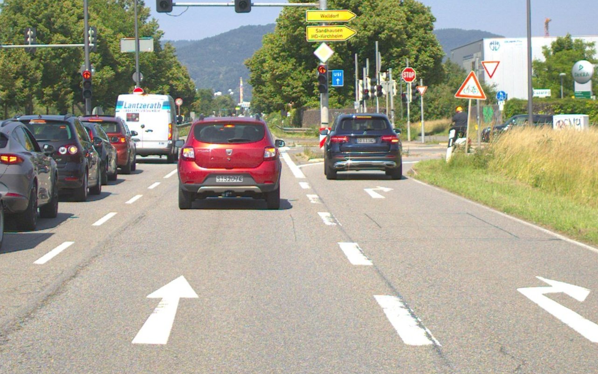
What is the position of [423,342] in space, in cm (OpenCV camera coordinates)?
(85, 105, 1091)

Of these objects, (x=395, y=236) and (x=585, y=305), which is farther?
(x=395, y=236)

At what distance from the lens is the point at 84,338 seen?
1107 centimetres

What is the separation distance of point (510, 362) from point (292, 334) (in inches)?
73.7

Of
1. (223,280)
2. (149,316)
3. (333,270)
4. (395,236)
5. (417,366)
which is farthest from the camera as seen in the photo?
(395,236)

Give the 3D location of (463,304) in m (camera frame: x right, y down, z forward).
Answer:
(1.36, 0.96, 13.26)

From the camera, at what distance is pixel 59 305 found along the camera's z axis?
13.1 metres

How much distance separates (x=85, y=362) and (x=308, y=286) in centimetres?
490

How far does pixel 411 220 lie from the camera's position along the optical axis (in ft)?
77.7

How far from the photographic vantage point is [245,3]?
210ft

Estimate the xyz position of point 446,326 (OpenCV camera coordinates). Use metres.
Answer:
(1.09, 1.02, 11.83)

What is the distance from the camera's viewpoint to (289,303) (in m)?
13.2

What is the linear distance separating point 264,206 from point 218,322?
49.8 ft

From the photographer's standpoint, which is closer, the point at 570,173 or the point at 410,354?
the point at 410,354

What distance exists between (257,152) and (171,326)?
14.5 metres

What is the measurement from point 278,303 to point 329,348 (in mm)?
2496

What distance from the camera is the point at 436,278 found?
1542cm

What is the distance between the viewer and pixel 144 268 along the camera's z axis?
645 inches

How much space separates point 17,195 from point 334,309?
28.5 feet

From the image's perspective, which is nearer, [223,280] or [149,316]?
[149,316]

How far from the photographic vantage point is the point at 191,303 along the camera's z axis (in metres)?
13.1

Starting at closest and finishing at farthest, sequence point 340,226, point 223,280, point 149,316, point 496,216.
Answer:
point 149,316
point 223,280
point 340,226
point 496,216

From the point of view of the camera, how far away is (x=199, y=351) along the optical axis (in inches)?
417
